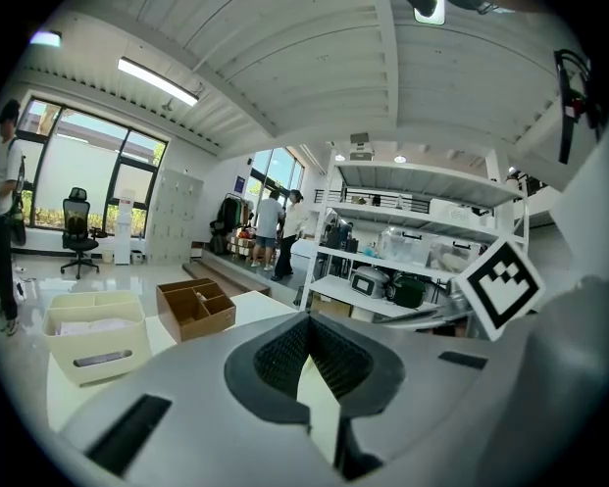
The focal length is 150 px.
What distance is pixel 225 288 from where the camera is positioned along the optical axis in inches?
76.11

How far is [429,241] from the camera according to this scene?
0.988 m

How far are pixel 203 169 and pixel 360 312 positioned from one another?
3958 millimetres

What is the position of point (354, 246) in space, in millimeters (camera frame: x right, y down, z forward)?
(423, 26, 1212)

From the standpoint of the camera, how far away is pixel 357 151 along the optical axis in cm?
137.7

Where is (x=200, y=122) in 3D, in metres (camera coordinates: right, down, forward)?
(-2.009, -2.310, 1.999)

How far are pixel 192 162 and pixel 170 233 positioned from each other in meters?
1.619

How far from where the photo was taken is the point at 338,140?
73.44 inches

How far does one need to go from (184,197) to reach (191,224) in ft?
1.854

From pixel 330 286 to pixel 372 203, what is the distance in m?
0.989

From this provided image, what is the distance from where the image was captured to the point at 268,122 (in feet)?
6.476

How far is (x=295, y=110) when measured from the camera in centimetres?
168.7

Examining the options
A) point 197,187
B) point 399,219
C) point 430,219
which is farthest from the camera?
point 197,187

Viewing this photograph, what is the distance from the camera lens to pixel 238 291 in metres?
1.964

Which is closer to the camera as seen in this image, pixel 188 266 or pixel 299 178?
pixel 188 266

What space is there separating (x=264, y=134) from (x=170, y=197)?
2.088 metres

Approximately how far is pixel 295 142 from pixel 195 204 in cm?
228.1

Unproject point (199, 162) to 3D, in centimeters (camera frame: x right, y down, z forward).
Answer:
(-235.9, -181.6, 265.3)

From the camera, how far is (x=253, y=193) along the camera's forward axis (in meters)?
4.408

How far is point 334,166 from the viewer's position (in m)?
1.295

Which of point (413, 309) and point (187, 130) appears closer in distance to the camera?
point (413, 309)

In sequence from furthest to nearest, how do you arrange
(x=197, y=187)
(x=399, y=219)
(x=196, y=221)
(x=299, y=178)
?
(x=299, y=178), (x=196, y=221), (x=197, y=187), (x=399, y=219)

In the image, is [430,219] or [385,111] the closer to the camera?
[430,219]
